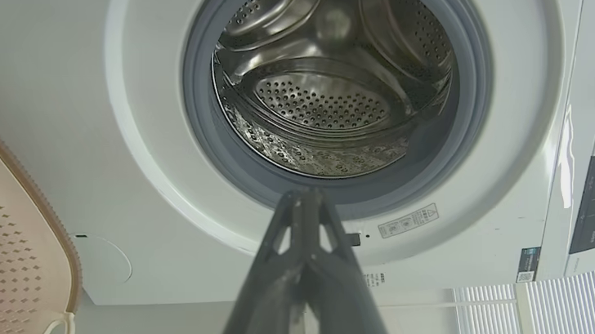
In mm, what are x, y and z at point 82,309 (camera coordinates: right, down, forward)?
(-378, 250, 703)

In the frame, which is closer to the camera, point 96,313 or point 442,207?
point 442,207

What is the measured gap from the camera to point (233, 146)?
528 millimetres

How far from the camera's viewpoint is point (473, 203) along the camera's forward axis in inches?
20.01

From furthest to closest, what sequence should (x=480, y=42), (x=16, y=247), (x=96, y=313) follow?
(x=96, y=313) > (x=16, y=247) > (x=480, y=42)

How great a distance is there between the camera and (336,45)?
816mm

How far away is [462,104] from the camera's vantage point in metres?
0.446

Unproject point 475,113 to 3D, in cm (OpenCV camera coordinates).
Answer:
(20.1, -6.0, 44.7)

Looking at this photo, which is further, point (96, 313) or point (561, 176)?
point (96, 313)

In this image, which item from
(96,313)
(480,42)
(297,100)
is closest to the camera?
(480,42)

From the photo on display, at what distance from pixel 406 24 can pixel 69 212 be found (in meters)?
0.641

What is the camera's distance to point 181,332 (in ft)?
3.292

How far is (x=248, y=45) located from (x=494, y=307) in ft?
5.362

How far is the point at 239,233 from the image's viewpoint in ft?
1.902

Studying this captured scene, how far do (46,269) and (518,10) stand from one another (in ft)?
2.008

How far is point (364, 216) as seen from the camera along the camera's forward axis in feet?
1.800

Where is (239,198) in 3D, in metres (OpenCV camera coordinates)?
(-0.079, 0.044, 0.552)

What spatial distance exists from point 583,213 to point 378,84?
0.466 meters

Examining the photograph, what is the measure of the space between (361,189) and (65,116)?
15.03 inches

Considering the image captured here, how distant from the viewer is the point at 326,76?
0.853 meters

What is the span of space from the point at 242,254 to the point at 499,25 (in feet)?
1.416

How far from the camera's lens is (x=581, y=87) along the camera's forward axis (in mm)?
410

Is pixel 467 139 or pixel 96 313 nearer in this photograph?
pixel 467 139
